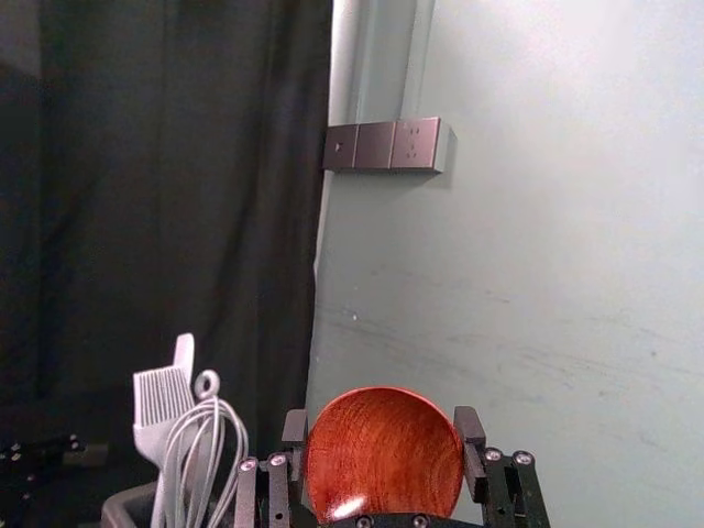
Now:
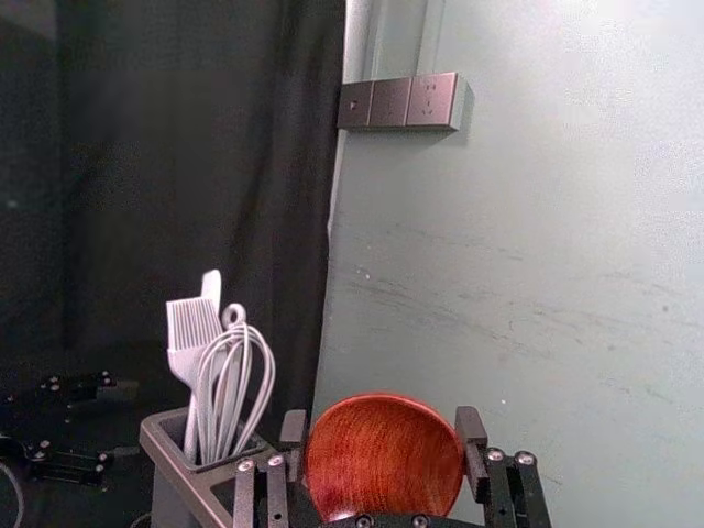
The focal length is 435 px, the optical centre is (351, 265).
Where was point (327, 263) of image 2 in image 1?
[313, 304]
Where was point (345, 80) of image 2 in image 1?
[331, 123]
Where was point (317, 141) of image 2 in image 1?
[302, 182]
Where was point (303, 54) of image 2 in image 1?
[288, 98]
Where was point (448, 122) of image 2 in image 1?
[432, 165]
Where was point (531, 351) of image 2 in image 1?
[521, 396]
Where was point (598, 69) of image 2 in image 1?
[576, 116]
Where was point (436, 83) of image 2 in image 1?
[419, 127]
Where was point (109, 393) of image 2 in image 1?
[76, 459]
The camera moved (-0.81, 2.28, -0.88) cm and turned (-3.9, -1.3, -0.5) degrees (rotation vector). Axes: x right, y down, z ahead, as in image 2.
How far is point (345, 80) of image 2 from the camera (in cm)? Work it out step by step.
In image 1: (331, 123)
Lens distortion: small
With the camera's turn undone = (331, 123) rotated by (3.9, 1.3, 0.5) degrees = (342, 89)
Shift in y = 89 − 80 = 9 px, too small to triangulate
Depth by eye ≈ 86.8 cm
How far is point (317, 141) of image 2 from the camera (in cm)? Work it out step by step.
In image 1: (302, 182)
Lens distortion: small
With the camera's turn undone = (302, 182) rotated by (3.9, 1.3, 0.5) degrees = (312, 151)
Shift in y = 151 − 141 = 10 px
Pixels from centre = 151 − 265 = -114 px
Depth = (focal length × move down − pixels from centre × move ahead) ÷ shift = (435 × 2.28 − (-114) × (-0.88)) ÷ 10 = (991.8 − 100.32) ÷ 10 = 891.48 ÷ 10 = 89.1 cm
